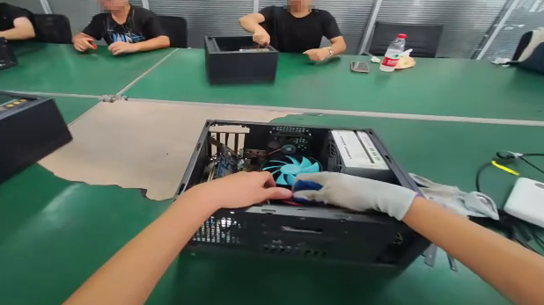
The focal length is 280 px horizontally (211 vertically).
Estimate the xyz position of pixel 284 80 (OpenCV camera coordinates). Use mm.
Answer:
(56, -417, 1181)

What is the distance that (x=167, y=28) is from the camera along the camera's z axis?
159.3 cm

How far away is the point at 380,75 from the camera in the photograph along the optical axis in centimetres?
139.8

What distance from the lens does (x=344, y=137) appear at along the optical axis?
1.888ft

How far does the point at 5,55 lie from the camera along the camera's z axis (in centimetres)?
107.8

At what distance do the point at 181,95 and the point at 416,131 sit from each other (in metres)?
0.88

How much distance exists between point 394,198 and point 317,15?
1531 mm

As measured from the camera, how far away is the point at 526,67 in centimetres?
154.0

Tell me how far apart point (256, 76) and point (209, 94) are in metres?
0.22

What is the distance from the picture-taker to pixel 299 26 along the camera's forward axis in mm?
1464

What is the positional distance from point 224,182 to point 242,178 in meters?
0.03

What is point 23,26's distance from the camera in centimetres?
134.9

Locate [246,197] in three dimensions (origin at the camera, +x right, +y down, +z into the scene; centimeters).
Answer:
(-3.7, 7.7, 40.3)

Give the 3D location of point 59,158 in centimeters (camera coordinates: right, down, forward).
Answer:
(-53.1, 2.4, 65.2)

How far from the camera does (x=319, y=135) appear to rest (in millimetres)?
617

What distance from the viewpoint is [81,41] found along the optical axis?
4.300ft
